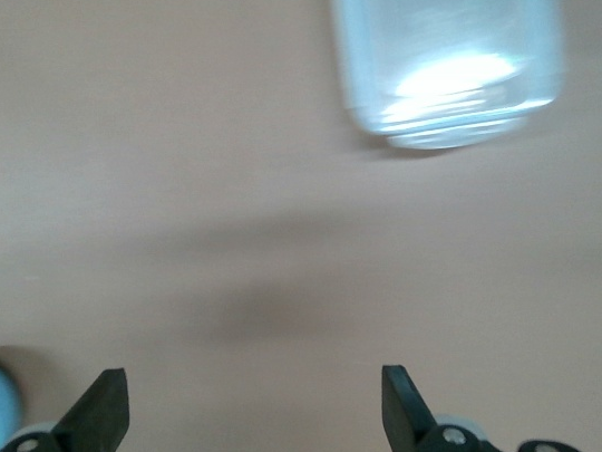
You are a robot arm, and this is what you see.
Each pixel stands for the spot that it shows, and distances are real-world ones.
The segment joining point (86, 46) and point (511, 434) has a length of 21.5 in.
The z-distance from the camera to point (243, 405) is 17.1 in.
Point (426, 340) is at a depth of 15.8 in.
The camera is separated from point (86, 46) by 16.4 in.
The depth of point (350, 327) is 16.2 in.
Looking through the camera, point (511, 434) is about 15.7 in away.
